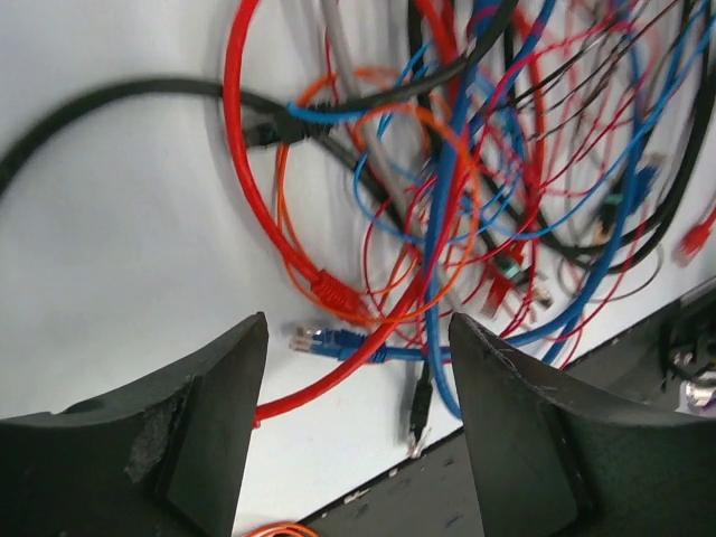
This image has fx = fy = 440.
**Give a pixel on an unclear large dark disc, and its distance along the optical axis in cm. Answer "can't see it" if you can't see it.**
can't see it

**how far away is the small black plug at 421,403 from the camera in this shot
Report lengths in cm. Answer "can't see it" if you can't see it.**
23.4

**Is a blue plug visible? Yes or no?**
yes

